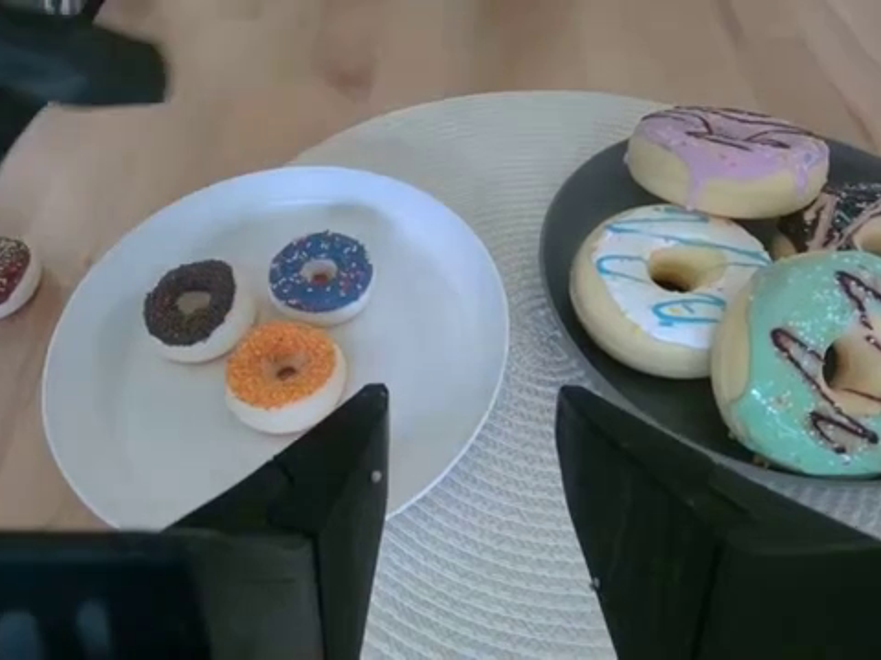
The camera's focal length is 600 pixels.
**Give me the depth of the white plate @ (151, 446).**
about 231mm

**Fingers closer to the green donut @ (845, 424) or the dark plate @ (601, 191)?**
the green donut

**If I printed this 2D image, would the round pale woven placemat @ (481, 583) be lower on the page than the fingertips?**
yes

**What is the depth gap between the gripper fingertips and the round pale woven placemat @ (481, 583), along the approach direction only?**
about 62mm

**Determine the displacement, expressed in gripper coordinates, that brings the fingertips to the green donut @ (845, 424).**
131mm to the right / 42mm down / 75mm forward

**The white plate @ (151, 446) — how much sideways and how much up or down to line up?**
113mm to the left / 69mm down

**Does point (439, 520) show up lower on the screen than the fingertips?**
yes

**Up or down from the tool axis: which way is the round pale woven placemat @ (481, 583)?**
down

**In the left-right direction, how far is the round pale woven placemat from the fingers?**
12mm to the right

